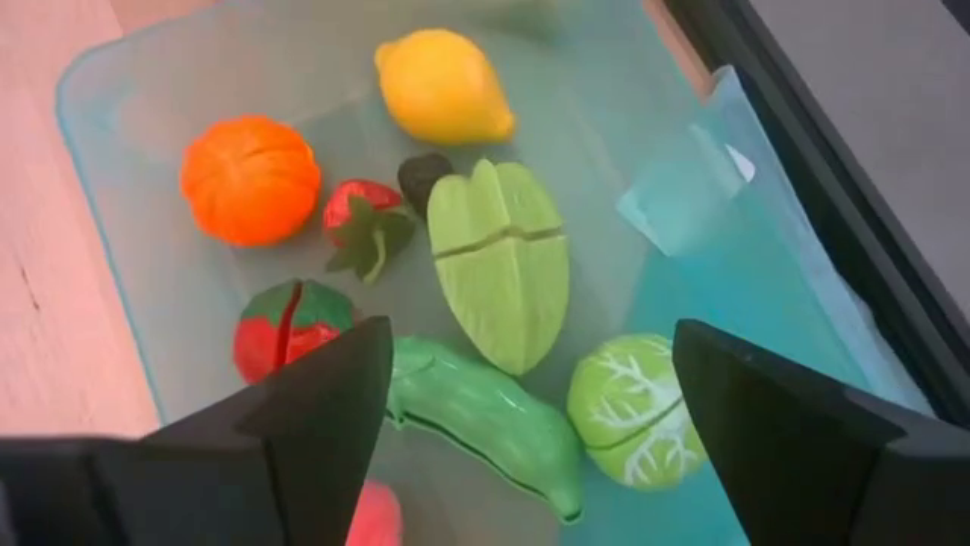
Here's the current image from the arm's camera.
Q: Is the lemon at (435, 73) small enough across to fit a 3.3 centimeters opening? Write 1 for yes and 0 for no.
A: 0
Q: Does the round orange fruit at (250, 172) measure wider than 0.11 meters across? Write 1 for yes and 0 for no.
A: 0
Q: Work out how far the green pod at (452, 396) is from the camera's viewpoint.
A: 17.6 centimeters
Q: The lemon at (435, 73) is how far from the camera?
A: 18.8 centimeters
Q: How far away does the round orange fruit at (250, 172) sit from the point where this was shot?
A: 18.2 centimeters
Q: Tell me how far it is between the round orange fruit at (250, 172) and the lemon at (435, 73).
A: 7.9 centimeters
